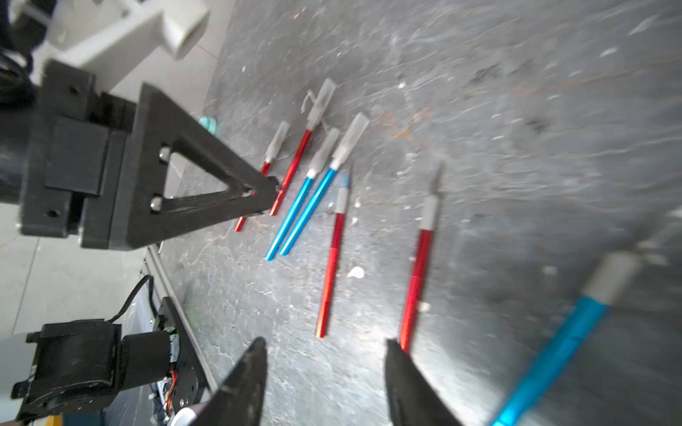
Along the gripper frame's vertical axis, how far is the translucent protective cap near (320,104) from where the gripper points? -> Up: 0.072 meters.
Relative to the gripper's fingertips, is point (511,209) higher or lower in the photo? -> Higher.
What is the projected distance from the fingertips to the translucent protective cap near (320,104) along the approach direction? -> About 0.196 meters.
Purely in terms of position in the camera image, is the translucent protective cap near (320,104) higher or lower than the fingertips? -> Higher.
